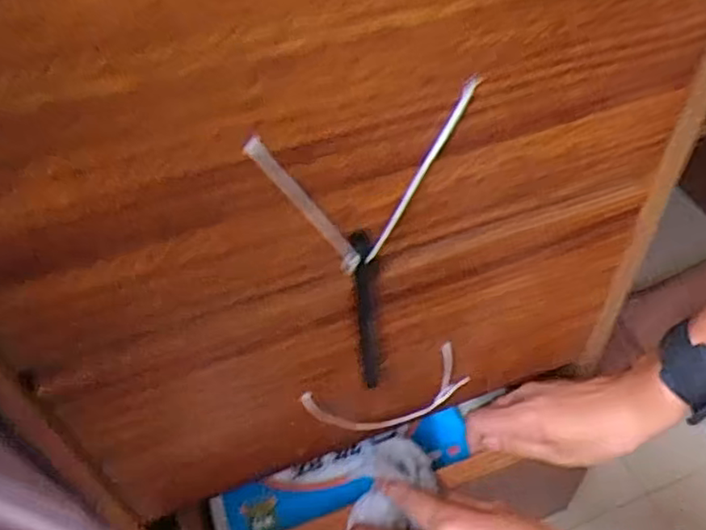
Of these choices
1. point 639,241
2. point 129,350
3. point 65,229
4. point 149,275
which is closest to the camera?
point 65,229

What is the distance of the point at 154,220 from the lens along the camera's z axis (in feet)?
0.842

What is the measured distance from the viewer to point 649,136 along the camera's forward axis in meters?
0.337

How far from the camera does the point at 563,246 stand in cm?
38.2

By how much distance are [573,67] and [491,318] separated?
0.179m

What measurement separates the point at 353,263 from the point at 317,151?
6.5 cm

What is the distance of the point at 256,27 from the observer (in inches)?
8.51

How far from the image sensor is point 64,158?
8.75 inches

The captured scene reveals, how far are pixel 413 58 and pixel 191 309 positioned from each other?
0.153 metres

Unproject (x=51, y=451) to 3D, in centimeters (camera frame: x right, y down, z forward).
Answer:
(-15.8, 9.8, 33.7)

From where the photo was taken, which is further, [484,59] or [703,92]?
[703,92]

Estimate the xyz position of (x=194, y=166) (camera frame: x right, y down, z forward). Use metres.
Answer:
(-0.060, -0.038, 0.244)

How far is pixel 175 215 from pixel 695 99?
26.4 centimetres

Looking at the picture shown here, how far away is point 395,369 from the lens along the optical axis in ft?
1.350

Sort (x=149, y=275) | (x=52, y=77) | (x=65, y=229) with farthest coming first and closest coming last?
(x=149, y=275), (x=65, y=229), (x=52, y=77)

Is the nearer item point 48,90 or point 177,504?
point 48,90

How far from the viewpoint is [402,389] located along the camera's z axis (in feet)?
1.394

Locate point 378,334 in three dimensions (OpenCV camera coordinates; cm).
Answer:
(1.5, 4.1, 37.5)

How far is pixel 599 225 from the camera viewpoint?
0.379 m

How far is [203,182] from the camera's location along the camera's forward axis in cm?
25.2

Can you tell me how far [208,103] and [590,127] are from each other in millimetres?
188

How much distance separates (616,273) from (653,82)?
15.7 cm

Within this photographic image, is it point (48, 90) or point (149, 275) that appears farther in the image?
point (149, 275)
